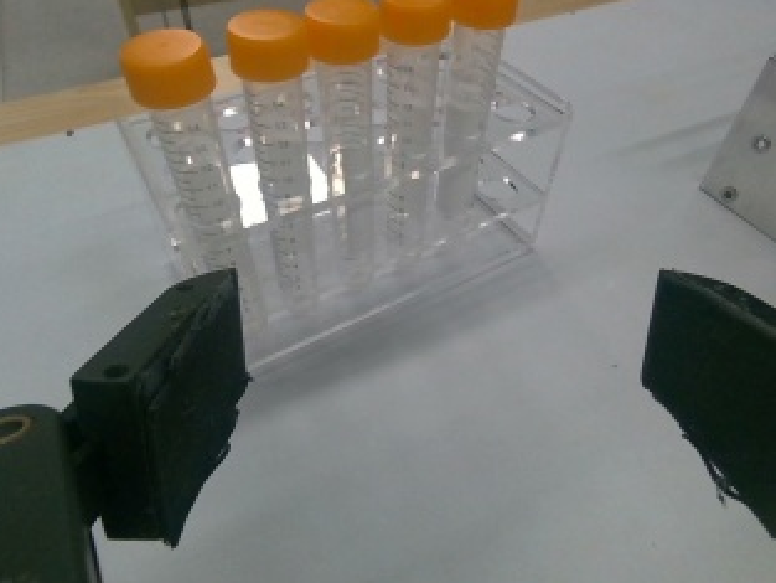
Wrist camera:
Input: how wide is the orange cap at pixel (164, 58), more than 4 cm?
Output: Nope
Input: Estimate how far from the lens the orange cap at pixel (164, 58) is. [centimeters] Use a full sentence.
Output: From the viewpoint of this photo, the orange cap at pixel (164, 58) is 12.7 cm away.
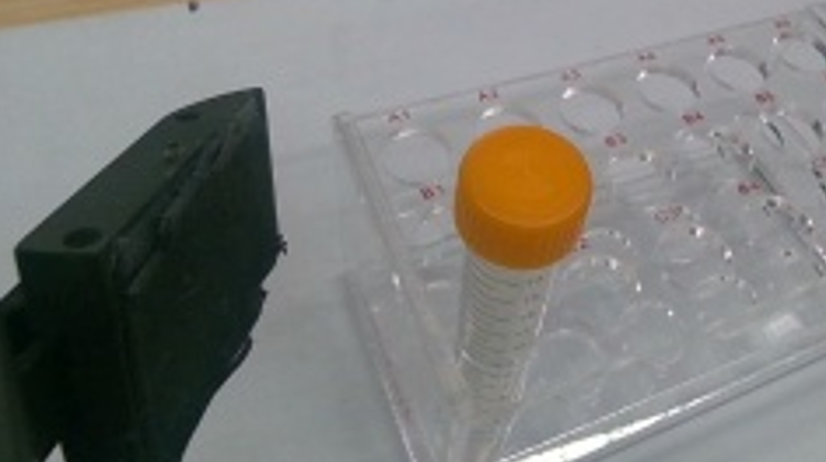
Input: Estimate how far from the lens the orange cap is. [centimeters] Use a full sentence.
Output: From the viewpoint of this photo, the orange cap is 11.5 cm away.
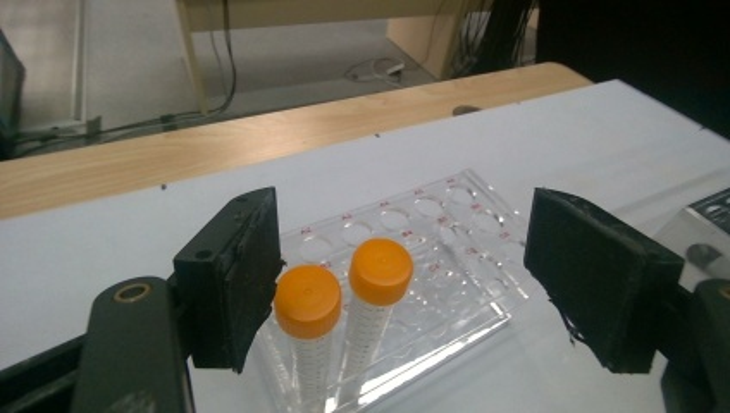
Input: Estimate how far from the lens the orange cap at pixel (381, 267) is. [centimeters] Use a full sentence.
Output: From the viewpoint of this photo, the orange cap at pixel (381, 267) is 12.2 cm away.
